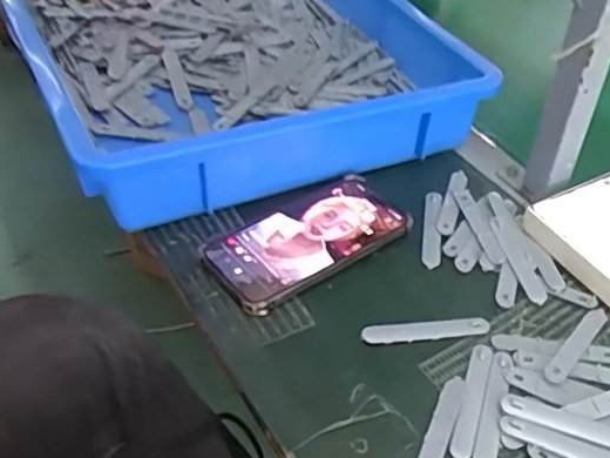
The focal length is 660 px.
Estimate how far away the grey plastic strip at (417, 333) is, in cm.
48.7
